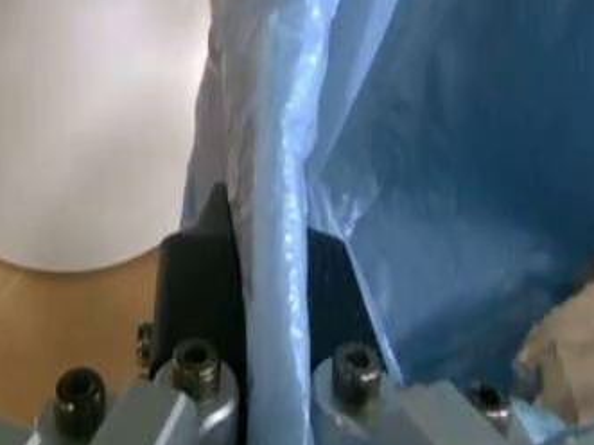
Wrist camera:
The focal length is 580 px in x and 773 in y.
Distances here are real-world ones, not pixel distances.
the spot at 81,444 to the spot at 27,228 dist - 39.0 cm.
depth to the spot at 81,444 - 8.6 cm.
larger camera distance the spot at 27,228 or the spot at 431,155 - The spot at 27,228.
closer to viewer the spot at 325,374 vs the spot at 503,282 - The spot at 325,374.
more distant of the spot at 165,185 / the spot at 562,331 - The spot at 165,185.
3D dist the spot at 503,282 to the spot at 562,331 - 3.1 cm.
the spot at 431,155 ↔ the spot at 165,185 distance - 25.0 cm.
